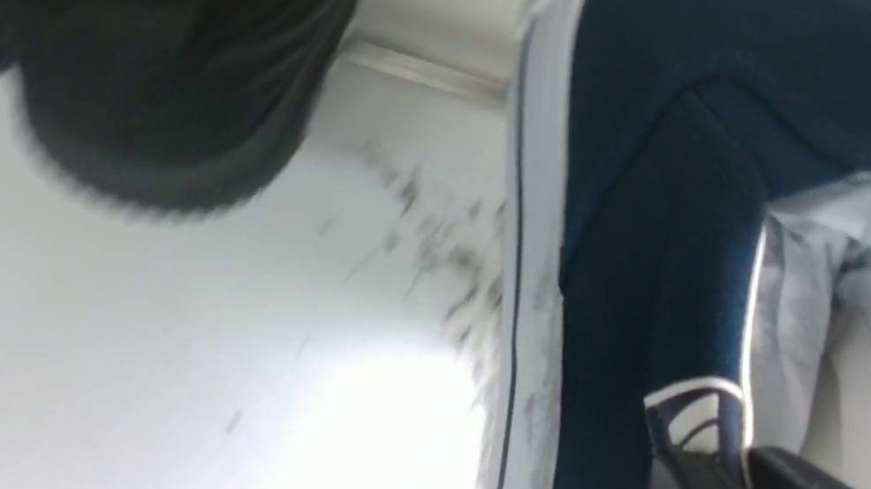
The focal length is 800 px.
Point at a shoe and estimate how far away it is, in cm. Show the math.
Location: (174, 77)
Edge pixels: (25, 102), (315, 102)
Span in the image = 315 - 25 = 290 px
Real span ~ 8.3 cm
Distance = focal length * real span / span in the image = 800 * 8.3 / 290 = 22.9 cm
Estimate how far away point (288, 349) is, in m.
0.32
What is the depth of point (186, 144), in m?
0.23
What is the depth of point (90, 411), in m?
0.32
